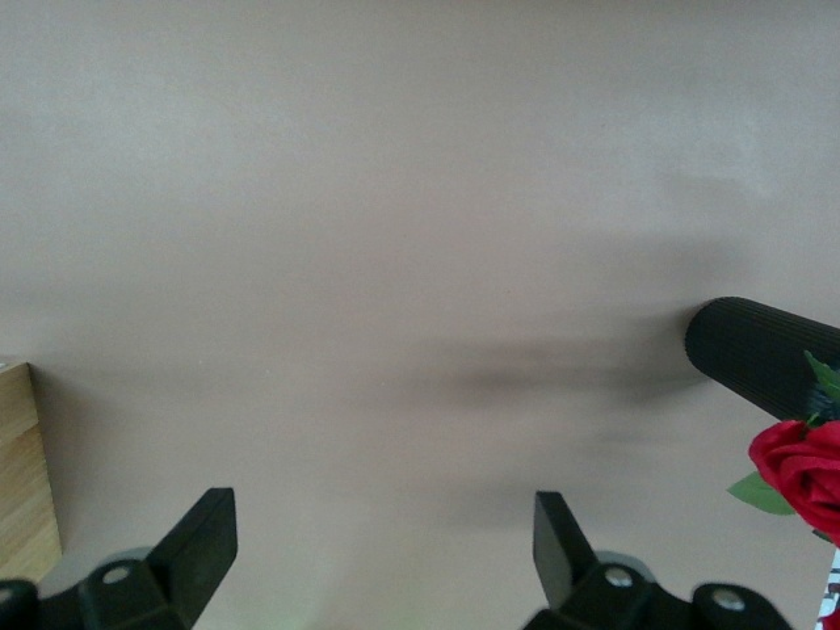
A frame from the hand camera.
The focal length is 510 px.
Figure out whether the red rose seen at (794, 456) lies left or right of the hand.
right
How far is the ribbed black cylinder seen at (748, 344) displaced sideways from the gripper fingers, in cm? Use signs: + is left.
-31.9
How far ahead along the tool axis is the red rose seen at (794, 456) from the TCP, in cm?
7.6
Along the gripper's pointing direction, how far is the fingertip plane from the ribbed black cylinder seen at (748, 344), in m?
0.308
